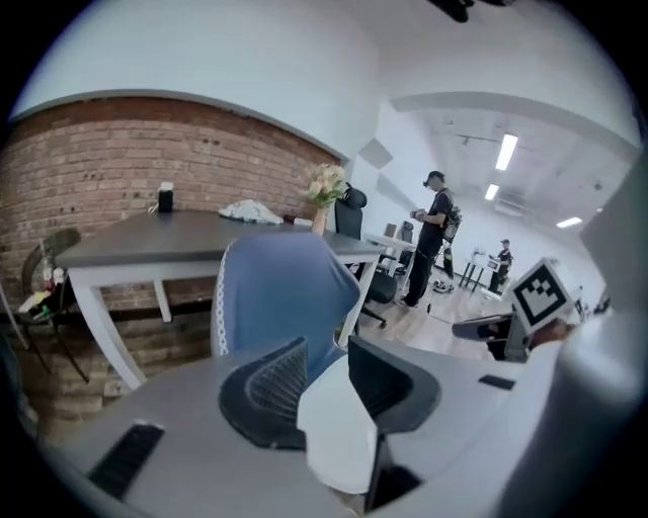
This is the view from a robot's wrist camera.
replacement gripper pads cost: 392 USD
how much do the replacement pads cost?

The replacement gripper pads cost 392 USD.

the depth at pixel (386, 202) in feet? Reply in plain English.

Pixel (386, 202) sits about 7.0 feet away.

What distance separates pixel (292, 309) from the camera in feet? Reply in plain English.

Maybe 1.0 feet.

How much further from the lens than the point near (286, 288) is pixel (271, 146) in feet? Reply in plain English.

2.1 feet.

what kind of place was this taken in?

It looks like an indoor office or workshop space with white walls and a brick section.

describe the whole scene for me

A fisheye view of a bright room with white walls, a brick wall section and a wood-look floor. A grey-topped table with white legs holds a vase of flowers and a few small items, with a blue-covered chair back in front of it. People in dark clothes and caps stand further back on the right, and black gripper fingers show in the foreground.

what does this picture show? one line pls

A wide-angle gripper camera view of a room with a table, chairs and people standing in the background.

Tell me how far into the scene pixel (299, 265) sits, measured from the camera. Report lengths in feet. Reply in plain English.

I'd say 1.0 feet.

